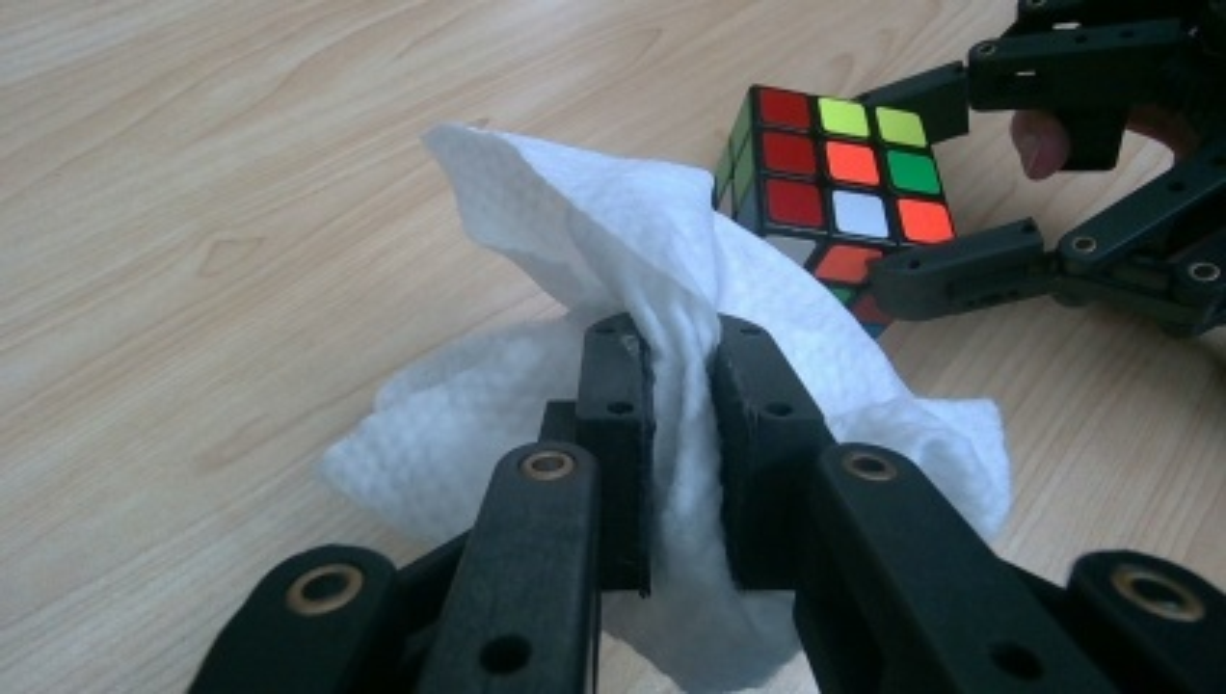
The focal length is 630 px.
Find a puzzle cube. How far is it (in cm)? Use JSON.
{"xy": [828, 180], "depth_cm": 17.1}
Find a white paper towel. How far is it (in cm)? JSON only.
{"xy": [605, 224], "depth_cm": 9.9}
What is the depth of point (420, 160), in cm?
22.5
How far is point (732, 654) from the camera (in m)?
0.086
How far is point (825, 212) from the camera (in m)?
0.164
